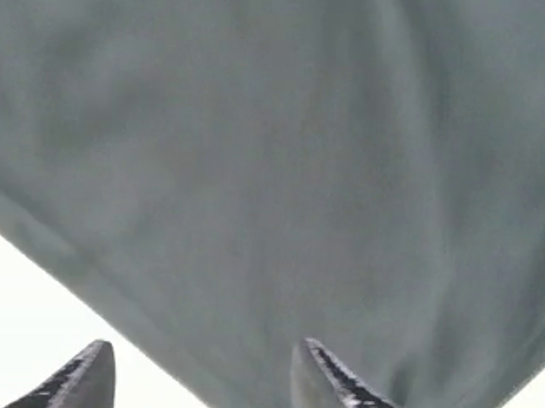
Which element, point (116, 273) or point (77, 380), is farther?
point (116, 273)

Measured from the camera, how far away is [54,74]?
0.307 meters

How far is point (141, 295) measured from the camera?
1.028 feet

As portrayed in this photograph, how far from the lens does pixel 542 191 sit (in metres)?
0.264

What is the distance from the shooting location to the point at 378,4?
0.879 feet

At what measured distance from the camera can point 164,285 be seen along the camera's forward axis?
309mm

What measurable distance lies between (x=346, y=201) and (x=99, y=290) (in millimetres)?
130

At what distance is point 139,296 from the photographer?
31.4 centimetres

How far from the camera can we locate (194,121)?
0.294 metres

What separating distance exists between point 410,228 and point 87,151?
0.152m

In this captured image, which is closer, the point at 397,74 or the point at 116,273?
the point at 397,74

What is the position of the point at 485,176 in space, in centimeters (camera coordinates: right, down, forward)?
(8.4, -1.0, 26.8)

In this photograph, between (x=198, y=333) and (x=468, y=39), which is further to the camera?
(x=198, y=333)

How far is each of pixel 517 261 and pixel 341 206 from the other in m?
0.074

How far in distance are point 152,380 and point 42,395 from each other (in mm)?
228

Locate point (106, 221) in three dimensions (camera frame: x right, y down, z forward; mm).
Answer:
(-80, 9, 312)

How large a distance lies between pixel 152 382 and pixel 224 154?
121mm

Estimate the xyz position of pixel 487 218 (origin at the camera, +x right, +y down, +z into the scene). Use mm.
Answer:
(86, 6, 270)

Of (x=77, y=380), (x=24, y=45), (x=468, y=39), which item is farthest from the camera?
(x=24, y=45)

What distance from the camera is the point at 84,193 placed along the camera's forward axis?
1.023 ft

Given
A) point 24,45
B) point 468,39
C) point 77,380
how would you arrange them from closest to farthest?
point 77,380, point 468,39, point 24,45

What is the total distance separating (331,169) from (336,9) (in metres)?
0.064

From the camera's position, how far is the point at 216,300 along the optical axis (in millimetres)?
304
